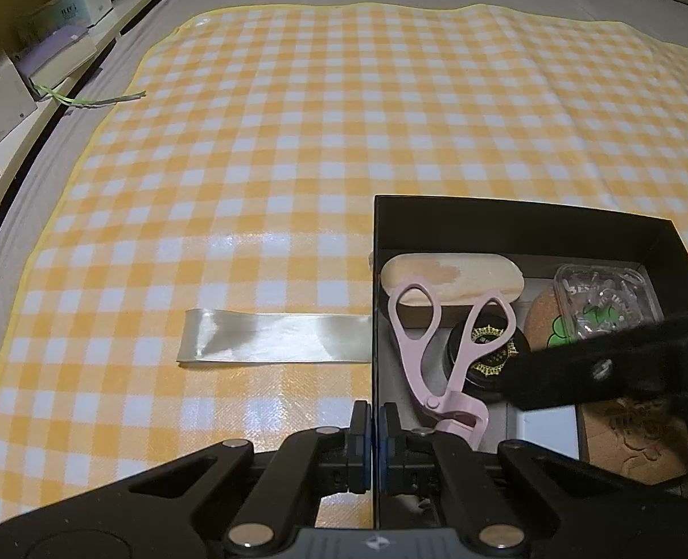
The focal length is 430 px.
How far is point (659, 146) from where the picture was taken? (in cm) Point (659, 146) lies at roughly 34.4 cm from the camera.
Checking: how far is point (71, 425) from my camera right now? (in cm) Relative to the camera, point (71, 425) sits at a depth of 21.3 cm.
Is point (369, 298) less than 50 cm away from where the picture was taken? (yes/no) yes
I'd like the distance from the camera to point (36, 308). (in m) The distance between the lens and point (36, 308) is 0.261 m.
